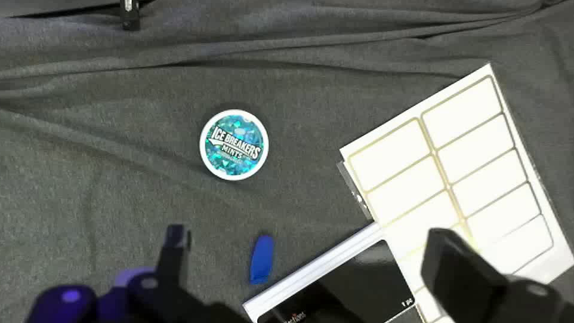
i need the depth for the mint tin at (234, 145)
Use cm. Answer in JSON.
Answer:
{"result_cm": 47.7}
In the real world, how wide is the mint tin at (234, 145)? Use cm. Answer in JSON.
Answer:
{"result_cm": 7.6}
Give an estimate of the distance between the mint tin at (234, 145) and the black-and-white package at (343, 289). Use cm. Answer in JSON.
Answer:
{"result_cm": 21.9}
